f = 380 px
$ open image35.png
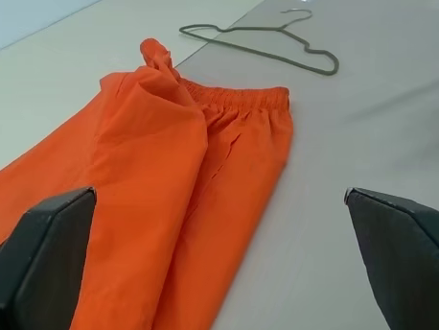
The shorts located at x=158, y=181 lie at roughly 30.6 cm from the camera.
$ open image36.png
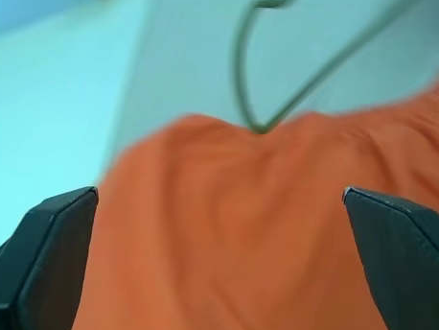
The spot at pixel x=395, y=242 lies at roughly 8.6 cm from the camera.
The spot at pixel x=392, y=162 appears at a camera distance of 27.3 cm.
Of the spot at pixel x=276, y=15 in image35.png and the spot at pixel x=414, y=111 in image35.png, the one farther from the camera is the spot at pixel x=276, y=15 in image35.png.
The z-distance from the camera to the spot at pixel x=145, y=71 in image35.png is 35.7 cm.
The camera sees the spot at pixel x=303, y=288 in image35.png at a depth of 25.4 cm.
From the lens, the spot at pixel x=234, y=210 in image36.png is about 29.1 cm away.
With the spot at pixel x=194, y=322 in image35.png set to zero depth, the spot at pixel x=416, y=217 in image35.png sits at -14.5 cm.
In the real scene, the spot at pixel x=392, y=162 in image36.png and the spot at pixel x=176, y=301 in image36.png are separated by 17.7 cm, point to point.
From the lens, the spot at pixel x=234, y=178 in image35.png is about 31.5 cm away.
